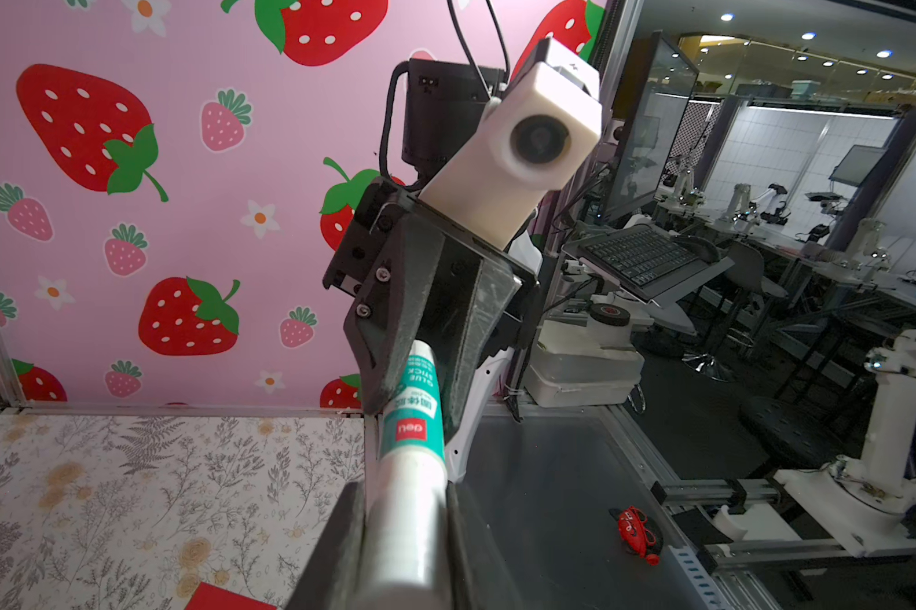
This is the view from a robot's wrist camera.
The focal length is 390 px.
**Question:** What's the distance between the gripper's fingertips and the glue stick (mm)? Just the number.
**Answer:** 29

